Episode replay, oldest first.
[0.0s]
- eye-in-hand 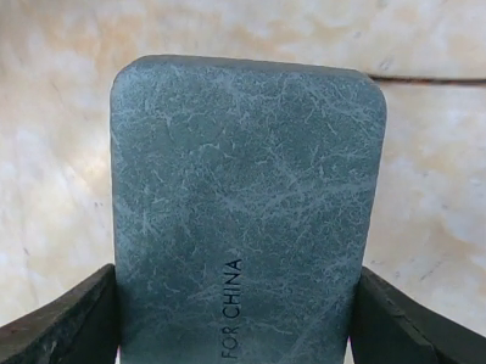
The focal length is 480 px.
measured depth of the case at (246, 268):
11.7 cm
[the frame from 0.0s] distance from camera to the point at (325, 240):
11.5 cm
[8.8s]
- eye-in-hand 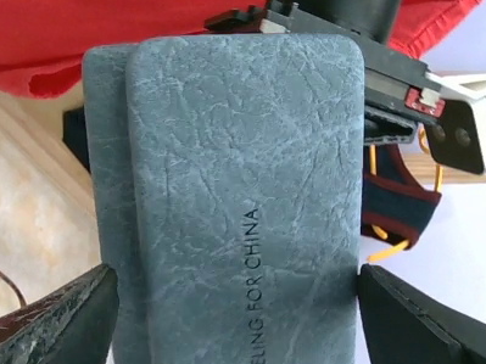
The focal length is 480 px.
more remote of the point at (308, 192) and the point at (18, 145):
the point at (18, 145)
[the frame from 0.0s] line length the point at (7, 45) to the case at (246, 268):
29.5 cm
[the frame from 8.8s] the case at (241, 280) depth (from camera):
13.6 cm
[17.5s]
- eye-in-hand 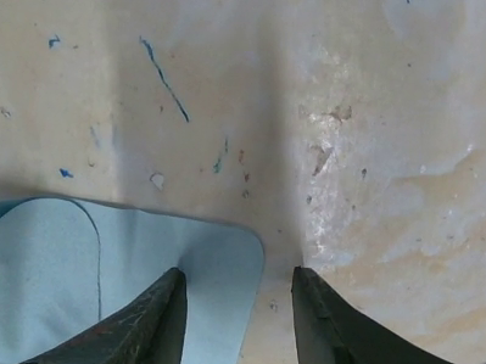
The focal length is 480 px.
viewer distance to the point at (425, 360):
7.4 cm
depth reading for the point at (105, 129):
13.3 cm
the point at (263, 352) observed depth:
16.3 cm
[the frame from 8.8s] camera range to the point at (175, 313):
13.7 cm
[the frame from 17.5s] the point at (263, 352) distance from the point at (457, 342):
7.1 cm
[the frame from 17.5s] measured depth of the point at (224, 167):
13.8 cm
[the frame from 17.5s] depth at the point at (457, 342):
16.7 cm
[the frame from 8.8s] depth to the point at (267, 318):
13.8 cm
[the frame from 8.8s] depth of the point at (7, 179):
53.7 cm
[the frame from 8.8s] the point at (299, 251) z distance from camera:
13.6 cm
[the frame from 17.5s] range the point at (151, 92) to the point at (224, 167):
2.9 cm
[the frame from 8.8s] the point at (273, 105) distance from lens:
13.0 cm
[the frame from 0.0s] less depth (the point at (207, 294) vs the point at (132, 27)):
the point at (207, 294)
